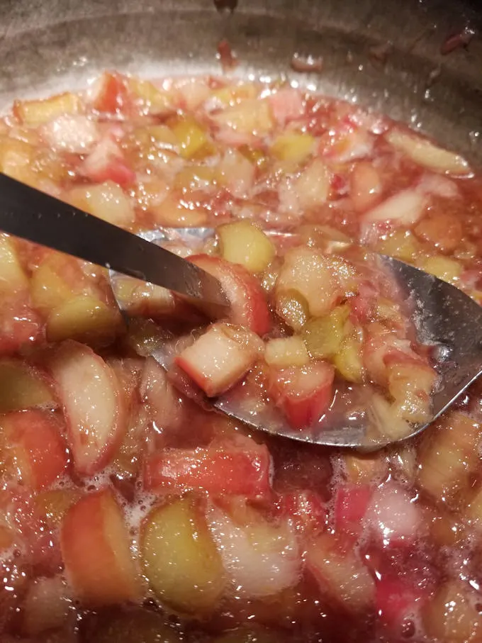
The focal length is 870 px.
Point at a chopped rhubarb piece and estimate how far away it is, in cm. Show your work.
Pixel: (88, 405)
Edges: (76, 342), (101, 468)
Span in the image = √((101 - 76)² + (468 - 342)²) = 128 px
Actual span ≈ 2.9 cm
Distance from the camera = focal length · actual span / span in the image = 870 · 2.9 / 128 = 19.7 cm
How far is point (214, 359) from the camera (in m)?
0.195
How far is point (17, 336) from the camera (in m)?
0.212
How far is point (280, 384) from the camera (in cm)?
19.7
